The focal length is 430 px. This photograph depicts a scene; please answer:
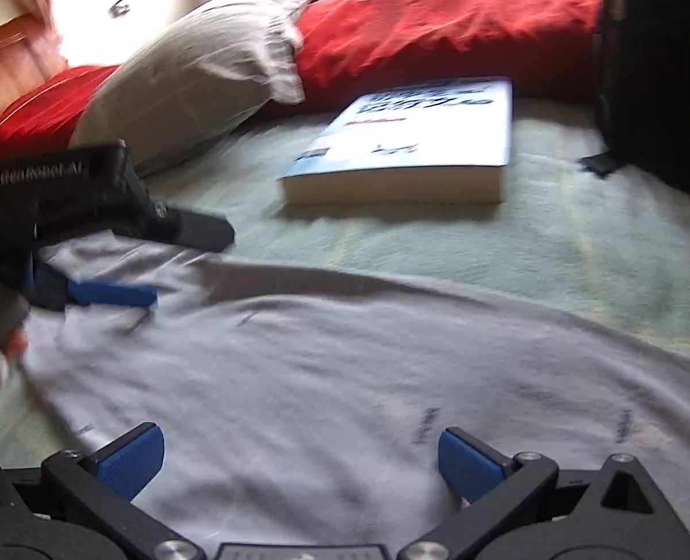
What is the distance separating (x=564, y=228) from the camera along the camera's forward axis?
0.809ft

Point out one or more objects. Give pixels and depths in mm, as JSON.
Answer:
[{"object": "grey pillow", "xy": [197, 74], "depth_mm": 465}, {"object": "shirt", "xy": [318, 372], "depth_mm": 190}, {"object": "red pillow", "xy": [444, 34], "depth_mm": 481}, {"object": "blue book", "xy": [415, 143], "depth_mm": 337}, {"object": "pale green bedsheet", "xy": [576, 246], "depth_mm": 230}]

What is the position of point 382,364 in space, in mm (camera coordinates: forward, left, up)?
(188, -17, -38)

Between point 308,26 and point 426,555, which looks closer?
point 426,555

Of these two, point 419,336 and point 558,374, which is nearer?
point 558,374

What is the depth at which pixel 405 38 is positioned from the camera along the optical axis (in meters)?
0.512

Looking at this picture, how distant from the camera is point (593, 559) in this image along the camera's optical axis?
4.7 cm

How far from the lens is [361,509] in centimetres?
12.7

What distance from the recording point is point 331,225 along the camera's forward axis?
304 mm

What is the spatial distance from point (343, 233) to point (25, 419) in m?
0.246

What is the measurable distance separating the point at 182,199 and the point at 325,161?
168 mm

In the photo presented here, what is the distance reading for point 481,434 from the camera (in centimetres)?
14.7

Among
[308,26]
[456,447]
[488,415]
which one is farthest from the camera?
[308,26]

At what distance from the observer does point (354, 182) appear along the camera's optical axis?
1.053 feet

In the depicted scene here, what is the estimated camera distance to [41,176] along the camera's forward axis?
11.8 cm

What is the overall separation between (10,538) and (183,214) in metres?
0.142

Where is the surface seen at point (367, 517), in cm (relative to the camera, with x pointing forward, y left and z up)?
(12.4, -0.9, -7.7)

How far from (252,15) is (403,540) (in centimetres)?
68.9
